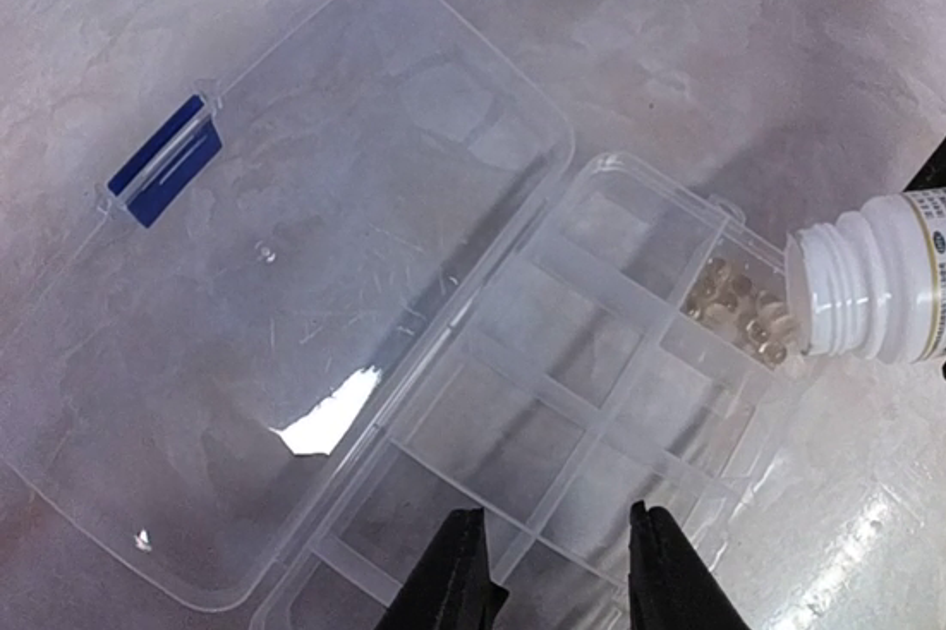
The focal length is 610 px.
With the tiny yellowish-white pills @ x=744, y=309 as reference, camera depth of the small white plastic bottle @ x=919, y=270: closer.
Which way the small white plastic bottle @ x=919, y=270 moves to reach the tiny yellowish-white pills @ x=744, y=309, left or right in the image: left.
